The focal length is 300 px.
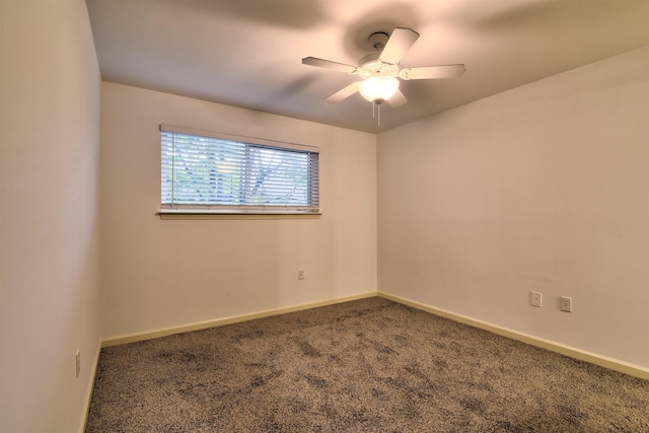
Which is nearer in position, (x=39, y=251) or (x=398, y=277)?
(x=39, y=251)

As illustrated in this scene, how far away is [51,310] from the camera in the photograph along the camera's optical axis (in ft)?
3.36

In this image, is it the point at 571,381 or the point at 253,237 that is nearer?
the point at 571,381

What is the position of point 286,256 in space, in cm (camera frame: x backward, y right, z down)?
(-342, -44, 45)

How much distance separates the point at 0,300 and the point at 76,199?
101cm

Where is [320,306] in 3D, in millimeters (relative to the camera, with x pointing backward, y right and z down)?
(-3637, -43, 1102)

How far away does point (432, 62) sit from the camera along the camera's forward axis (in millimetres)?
2223

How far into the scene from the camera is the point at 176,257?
2811 mm

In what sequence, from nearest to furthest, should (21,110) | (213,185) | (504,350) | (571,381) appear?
(21,110) → (571,381) → (504,350) → (213,185)

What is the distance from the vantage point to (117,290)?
8.37ft

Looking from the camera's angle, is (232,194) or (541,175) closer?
(541,175)

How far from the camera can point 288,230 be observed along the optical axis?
3441mm

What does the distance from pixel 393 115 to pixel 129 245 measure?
9.77 ft

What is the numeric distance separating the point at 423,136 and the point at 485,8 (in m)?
1.91

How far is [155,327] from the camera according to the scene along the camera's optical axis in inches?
106

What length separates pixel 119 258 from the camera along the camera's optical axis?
2.56 meters

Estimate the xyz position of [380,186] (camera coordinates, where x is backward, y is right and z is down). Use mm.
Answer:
(-4121, 779, -421)

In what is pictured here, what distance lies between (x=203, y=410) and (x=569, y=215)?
9.63 feet

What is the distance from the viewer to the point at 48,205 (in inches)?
39.3

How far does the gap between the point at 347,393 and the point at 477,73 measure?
2.56 meters

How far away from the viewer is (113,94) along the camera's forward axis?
253cm

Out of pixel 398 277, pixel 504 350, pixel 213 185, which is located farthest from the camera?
pixel 398 277

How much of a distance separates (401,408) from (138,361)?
1.91 meters
